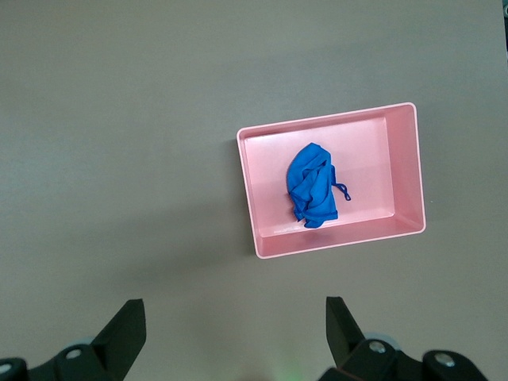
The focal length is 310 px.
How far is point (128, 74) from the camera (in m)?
0.600
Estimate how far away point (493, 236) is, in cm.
67.0
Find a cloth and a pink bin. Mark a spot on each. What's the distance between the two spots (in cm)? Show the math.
Cloth: at (311, 172), depth: about 60.3 cm
Pink bin: at (371, 143), depth: about 63.6 cm
Offset in the image plane: about 14.5 cm
Depth offset = 63.6 - 60.3 = 3.3 cm
Total distance = sqrt(offset in the image plane^2 + depth offset^2) = sqrt(14.5^2 + 3.3^2) = 14.9 cm
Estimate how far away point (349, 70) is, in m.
0.608
